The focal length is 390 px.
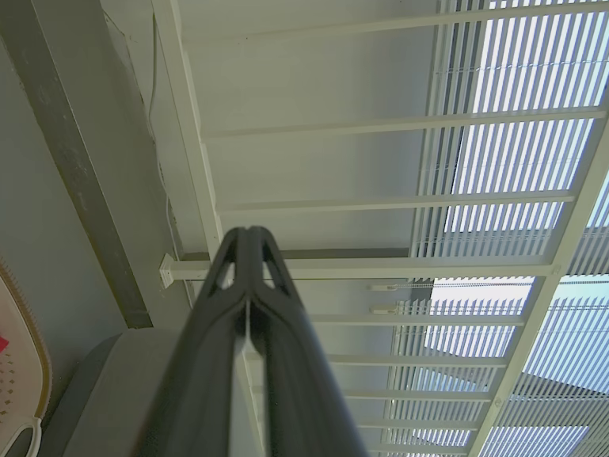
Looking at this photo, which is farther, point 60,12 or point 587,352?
point 587,352

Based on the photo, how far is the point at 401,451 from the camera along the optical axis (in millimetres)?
1429

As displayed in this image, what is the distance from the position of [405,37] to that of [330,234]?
517mm

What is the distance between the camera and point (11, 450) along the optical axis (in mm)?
388

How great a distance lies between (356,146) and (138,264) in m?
0.579

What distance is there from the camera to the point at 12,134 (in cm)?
53.1

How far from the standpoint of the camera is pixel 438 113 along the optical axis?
2.778ft

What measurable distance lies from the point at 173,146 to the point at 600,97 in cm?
91.8

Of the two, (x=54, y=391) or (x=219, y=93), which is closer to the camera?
(x=54, y=391)

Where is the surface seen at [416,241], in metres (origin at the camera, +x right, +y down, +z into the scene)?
(0.275, 0.030, 1.027)

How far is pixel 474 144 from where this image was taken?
856mm

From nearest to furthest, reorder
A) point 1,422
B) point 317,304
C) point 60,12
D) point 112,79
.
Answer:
point 1,422 < point 60,12 < point 112,79 < point 317,304

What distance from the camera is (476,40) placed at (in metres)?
0.801

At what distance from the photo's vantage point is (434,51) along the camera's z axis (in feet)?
2.711

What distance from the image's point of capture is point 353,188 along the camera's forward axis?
0.991 m

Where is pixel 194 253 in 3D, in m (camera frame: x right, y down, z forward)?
(-0.326, 0.075, 1.107)

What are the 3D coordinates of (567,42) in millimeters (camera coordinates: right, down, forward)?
(501, -358, 800)

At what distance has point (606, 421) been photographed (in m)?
1.464

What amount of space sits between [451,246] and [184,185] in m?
0.708

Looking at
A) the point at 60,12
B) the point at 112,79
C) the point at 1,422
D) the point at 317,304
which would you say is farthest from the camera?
the point at 317,304

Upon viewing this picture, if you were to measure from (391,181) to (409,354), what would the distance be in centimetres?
55.6

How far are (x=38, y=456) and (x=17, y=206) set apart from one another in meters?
0.386
